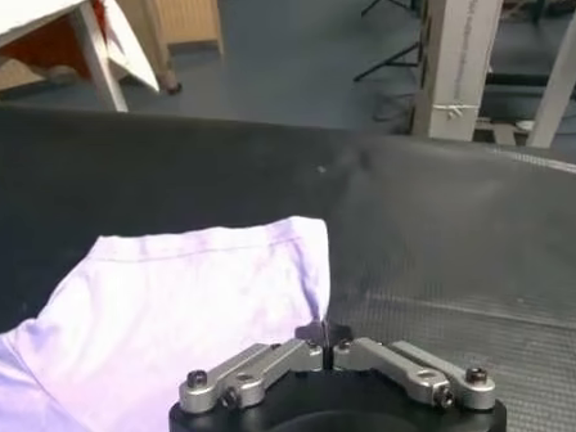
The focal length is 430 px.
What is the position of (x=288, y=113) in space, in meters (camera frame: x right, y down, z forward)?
(0.004, -0.469, 1.970)

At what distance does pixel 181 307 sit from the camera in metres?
0.241

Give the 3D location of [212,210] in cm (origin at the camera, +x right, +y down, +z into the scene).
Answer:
(-5.3, -0.4, 30.0)

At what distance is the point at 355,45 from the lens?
2.469 meters

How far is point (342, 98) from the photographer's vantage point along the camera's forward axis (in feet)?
6.653

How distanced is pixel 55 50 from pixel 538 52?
2304 mm

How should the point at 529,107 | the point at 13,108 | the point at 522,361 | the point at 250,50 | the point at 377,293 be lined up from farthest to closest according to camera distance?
the point at 250,50 > the point at 529,107 > the point at 13,108 > the point at 377,293 > the point at 522,361

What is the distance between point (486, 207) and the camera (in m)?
0.278

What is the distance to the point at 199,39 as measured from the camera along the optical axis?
2.474 m

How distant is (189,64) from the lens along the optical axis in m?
2.448

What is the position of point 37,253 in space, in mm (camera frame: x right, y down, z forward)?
(-166, 25, 284)

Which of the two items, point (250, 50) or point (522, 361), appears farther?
point (250, 50)

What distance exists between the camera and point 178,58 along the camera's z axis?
8.266ft

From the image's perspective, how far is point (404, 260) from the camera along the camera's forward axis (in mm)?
252

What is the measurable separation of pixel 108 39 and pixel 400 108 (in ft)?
4.240

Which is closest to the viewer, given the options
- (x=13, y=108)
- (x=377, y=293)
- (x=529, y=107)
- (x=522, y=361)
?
(x=522, y=361)

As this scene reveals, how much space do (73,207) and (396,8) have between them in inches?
119.66

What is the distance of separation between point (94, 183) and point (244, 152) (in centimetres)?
12.0

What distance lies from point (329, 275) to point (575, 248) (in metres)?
0.148

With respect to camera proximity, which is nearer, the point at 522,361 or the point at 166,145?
the point at 522,361

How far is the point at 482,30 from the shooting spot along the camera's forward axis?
0.895 m

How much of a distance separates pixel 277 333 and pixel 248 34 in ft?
9.137

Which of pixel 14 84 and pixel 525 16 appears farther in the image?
pixel 525 16
